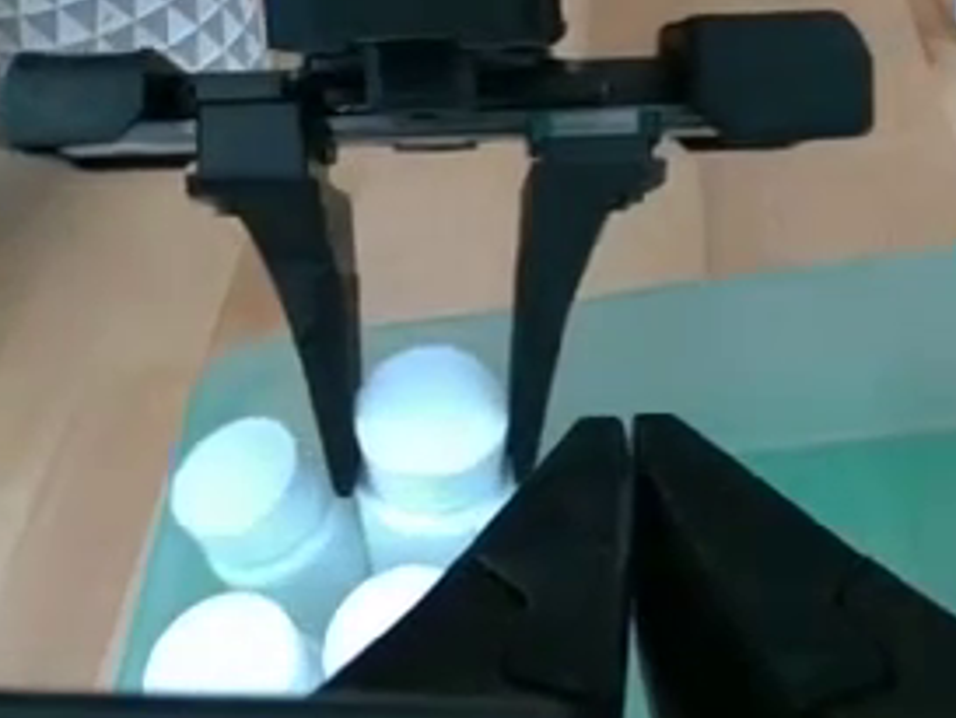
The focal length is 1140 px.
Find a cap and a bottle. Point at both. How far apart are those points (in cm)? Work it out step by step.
Cap: at (246, 499), depth ≈ 28.1 cm
Bottle: at (432, 404), depth ≈ 25.6 cm
Difference across the image ≈ 5.4 cm
Depth difference = 28.1 - 25.6 = 2.5 cm
Straight-line distance = √(difference across the image² + depth difference²) = √(5.4² + 2.5²) = 6.0 cm
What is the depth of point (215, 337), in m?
0.44
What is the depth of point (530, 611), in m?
0.07
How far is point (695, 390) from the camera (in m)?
0.33
